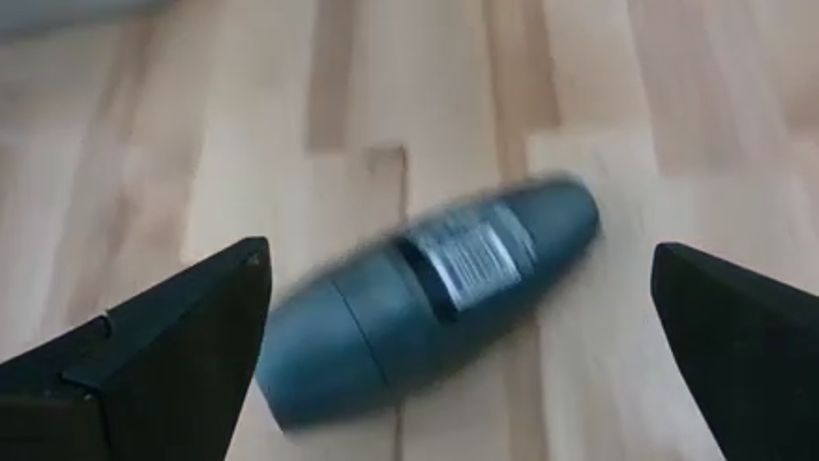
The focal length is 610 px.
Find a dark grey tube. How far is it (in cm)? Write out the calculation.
Position in the image: (422, 298)
Edges: (259, 387), (597, 213)
Size in the image = √((597 − 259)² + (387 − 213)²) = 380 px
Real size ≈ 11.0 cm
Distance = focal length × real size ÷ size in the image = 610 × 11.0 ÷ 380 = 17.7 cm
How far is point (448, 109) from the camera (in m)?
0.233
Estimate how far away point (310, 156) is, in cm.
23.6
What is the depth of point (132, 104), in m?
0.267
